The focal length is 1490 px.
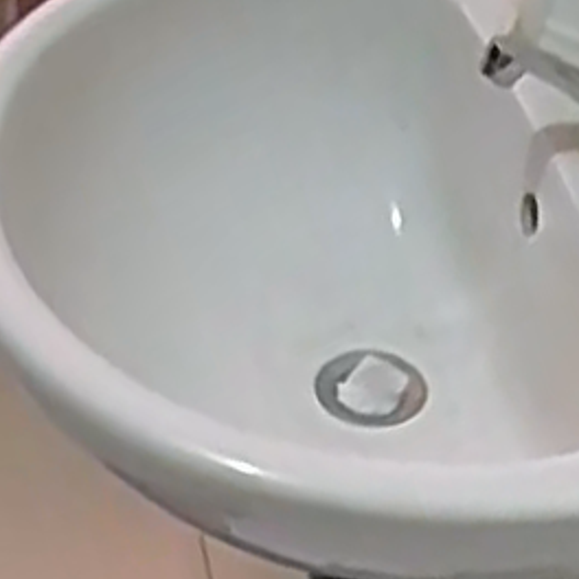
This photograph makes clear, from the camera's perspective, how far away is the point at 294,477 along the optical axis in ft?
2.036

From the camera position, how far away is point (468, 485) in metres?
0.610

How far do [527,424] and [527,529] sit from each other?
0.429 ft

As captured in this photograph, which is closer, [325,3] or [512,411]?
[512,411]

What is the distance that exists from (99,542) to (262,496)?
113.5 centimetres

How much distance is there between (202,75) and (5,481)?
946 mm

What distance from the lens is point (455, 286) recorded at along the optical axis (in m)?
0.883

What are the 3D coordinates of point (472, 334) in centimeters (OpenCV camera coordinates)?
(10.5, 2.5, 85.1)

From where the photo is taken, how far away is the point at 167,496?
66.3 cm

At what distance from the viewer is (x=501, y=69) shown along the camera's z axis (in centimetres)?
75.9

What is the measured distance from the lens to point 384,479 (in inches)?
24.31

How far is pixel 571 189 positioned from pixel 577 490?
0.207 meters

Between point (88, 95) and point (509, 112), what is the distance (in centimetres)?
23.7

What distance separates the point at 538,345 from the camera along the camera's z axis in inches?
30.16

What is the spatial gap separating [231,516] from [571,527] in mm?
149

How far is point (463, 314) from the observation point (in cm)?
87.5

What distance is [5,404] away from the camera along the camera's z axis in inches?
70.17

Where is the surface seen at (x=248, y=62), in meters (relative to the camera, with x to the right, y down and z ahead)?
(-0.023, -0.133, 0.908)

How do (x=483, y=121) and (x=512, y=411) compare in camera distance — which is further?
(x=483, y=121)

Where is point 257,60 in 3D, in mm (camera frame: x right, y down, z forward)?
(-18, -135, 911)
